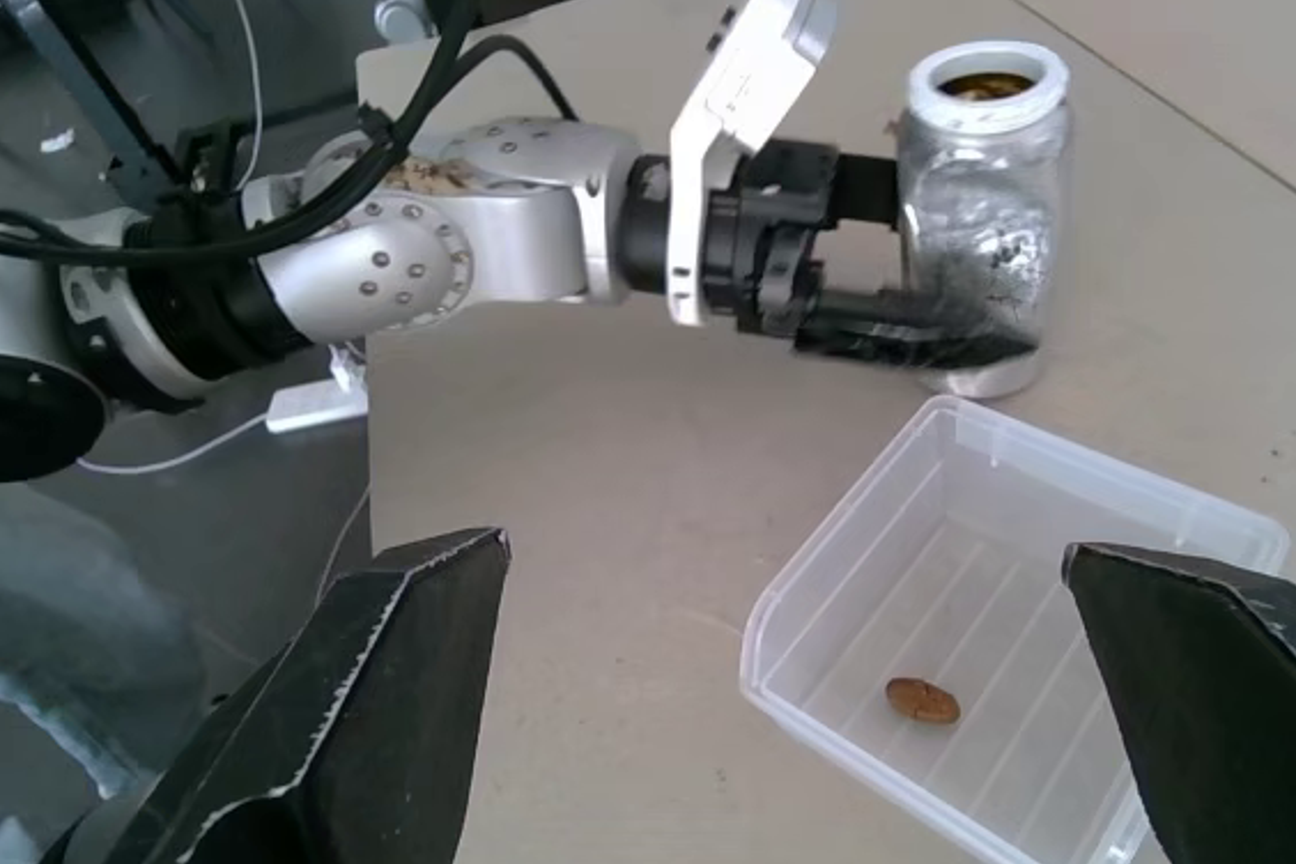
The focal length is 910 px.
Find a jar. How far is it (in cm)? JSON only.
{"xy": [984, 122], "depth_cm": 26.2}
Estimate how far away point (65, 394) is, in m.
0.282
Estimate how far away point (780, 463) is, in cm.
32.1
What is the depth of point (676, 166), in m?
0.265
